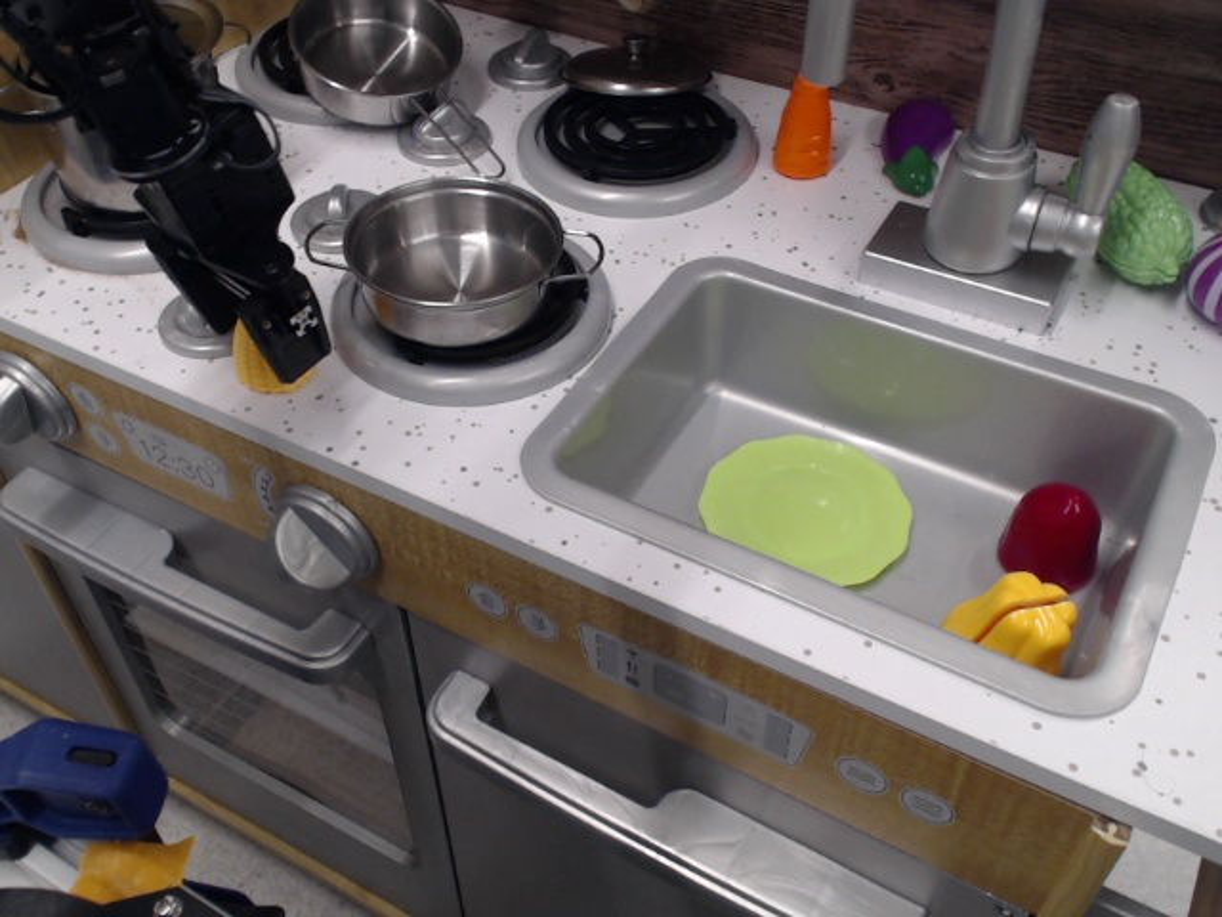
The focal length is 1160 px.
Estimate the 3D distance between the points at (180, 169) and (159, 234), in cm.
8.0
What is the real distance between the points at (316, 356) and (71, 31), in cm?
16.4
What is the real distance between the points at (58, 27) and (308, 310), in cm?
13.3
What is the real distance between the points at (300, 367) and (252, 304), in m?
0.045
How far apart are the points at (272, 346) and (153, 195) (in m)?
0.072
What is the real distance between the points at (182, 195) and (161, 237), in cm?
6.5
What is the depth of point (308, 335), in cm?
49.3
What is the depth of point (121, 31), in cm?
41.8
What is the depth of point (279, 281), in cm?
44.3
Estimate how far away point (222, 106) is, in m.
0.443
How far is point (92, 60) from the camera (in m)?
0.409
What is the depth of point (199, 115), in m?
0.438
